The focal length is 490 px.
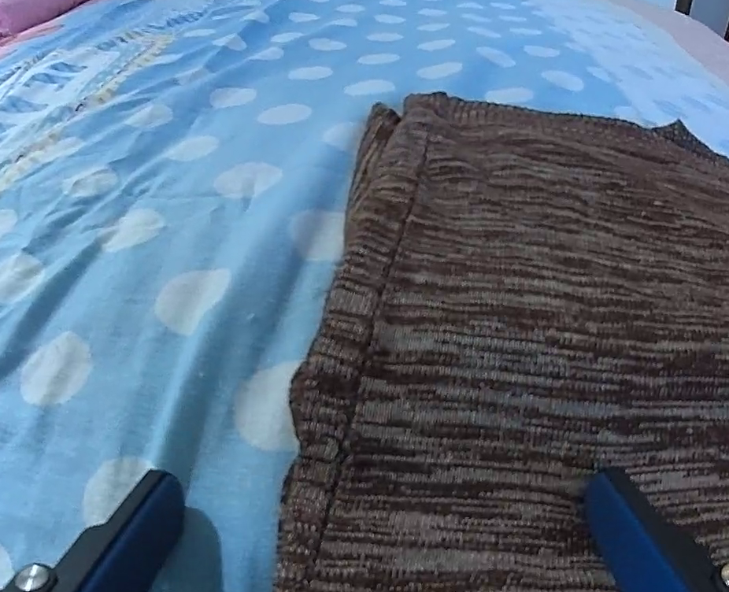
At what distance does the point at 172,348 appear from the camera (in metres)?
0.145

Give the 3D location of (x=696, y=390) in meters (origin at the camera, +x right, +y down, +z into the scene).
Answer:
(0.096, 0.026, 0.114)

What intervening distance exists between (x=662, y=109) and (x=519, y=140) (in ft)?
0.628

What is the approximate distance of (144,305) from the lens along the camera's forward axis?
15.8 centimetres

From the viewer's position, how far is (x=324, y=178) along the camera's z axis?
0.693 feet

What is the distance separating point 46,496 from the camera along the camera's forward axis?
105 mm

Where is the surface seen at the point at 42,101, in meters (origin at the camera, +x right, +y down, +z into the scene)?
(-0.266, -0.167, 0.311)

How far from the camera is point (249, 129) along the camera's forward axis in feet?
0.831

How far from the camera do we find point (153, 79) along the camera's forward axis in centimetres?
31.4

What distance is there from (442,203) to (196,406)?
108mm

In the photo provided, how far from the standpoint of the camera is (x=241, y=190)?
0.681ft

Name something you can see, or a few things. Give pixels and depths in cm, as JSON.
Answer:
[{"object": "folded knit sweater", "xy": [669, 337], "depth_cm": 12.3}, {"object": "bed cover", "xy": [79, 211], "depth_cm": 19.8}]

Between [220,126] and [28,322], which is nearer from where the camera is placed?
[28,322]

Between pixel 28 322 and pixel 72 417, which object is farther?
pixel 28 322

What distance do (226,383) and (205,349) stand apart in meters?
0.015

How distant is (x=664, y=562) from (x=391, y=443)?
69 mm

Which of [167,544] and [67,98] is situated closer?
[167,544]

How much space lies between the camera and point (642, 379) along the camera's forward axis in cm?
11.7
